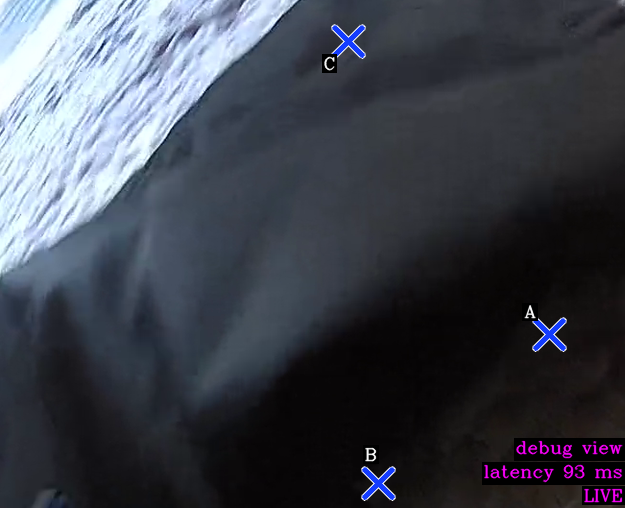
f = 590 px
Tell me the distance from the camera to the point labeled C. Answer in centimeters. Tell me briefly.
About 26.0 centimeters.
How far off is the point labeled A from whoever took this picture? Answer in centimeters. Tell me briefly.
15.3 centimeters.
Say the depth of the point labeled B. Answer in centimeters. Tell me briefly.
Somewhere near 16.0 centimeters.
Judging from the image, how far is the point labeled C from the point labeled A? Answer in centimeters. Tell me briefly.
The distance is about 16.6 centimeters.
